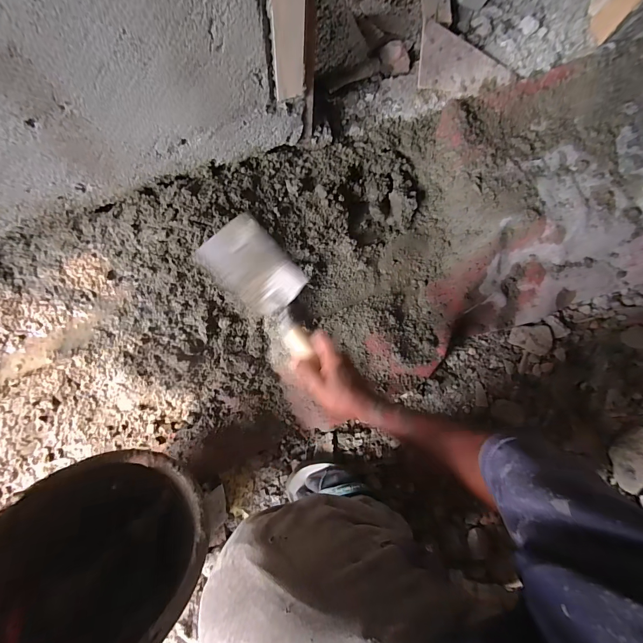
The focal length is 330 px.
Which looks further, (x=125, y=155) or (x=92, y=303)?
(x=92, y=303)

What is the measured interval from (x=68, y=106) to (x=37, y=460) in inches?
22.07

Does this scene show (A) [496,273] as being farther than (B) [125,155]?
Yes

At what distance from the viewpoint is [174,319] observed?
1.975 feet

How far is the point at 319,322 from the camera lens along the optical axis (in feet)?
2.166

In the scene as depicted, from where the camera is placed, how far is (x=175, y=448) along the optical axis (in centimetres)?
61.0

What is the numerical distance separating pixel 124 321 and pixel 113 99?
1.095ft

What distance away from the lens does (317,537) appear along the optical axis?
0.977 feet

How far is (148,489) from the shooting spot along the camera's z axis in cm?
51.0

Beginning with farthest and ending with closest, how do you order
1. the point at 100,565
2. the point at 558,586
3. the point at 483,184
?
the point at 483,184 → the point at 100,565 → the point at 558,586

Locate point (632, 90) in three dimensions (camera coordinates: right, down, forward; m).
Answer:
(0.701, -0.521, 0.749)

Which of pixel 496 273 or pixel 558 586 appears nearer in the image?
pixel 558 586

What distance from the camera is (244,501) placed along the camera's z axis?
610mm

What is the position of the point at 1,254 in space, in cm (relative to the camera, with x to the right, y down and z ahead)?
(-54.6, -11.4, 56.8)

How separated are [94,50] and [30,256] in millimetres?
375

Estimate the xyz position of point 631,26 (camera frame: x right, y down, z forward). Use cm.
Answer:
(65.5, -62.2, 70.0)

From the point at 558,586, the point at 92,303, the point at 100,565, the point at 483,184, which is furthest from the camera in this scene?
the point at 483,184

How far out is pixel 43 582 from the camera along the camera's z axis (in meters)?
0.442

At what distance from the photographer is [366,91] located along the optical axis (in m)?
0.736

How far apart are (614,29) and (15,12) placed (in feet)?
3.410

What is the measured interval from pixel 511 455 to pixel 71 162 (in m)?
0.677

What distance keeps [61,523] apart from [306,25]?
745 millimetres

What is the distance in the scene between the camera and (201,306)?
60.9cm
